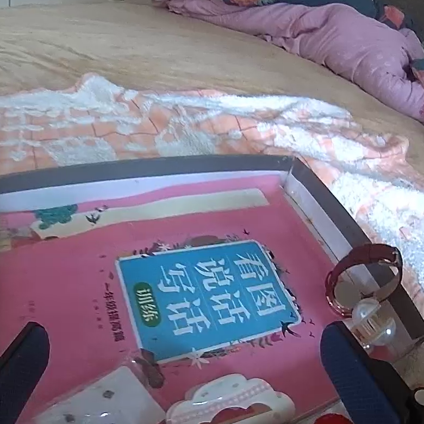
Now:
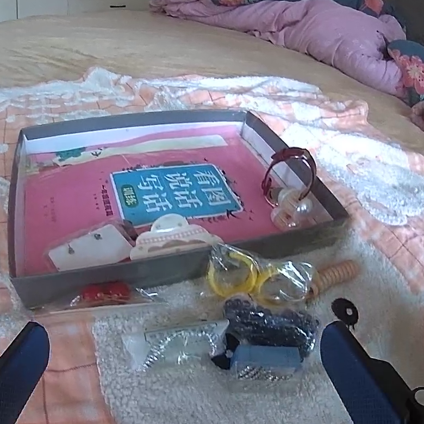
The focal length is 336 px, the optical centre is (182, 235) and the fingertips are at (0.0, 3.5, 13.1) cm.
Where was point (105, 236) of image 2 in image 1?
[119, 390]
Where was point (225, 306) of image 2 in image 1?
out of view
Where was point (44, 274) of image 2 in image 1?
out of view
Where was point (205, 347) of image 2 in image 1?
out of view
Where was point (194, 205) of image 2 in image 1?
[239, 318]
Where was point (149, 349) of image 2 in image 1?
out of view
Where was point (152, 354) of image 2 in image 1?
out of view
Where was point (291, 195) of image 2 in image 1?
[371, 313]
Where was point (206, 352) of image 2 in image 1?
out of view
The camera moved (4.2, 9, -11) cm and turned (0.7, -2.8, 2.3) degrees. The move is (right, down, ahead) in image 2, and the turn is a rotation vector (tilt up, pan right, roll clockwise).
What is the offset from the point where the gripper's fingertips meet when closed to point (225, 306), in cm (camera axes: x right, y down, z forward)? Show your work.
Match in image 1: out of view, so can't triangulate
Estimated depth ≈ 23.4 cm
Right of the camera ≈ 3.1 cm
Down from the camera ≈ 5.1 cm
Offset = (right, down, depth) − fingertips = (3.1, 5.1, 23.4) − (0.0, 3.5, 13.1) = (3.1, 1.6, 10.3) cm
Would the fingertips close on that exact spot? no
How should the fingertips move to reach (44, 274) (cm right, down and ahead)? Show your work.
Match in image 1: out of view, so can't triangulate
Estimated depth ≈ 21.6 cm
Right of the camera ≈ -9.5 cm
Down from the camera ≈ 2.7 cm
Offset = (right, down, depth) − fingertips = (-9.5, 2.7, 21.6) − (0.0, 3.5, 13.1) = (-9.5, -0.8, 8.5) cm
Would the fingertips close on that exact spot? no
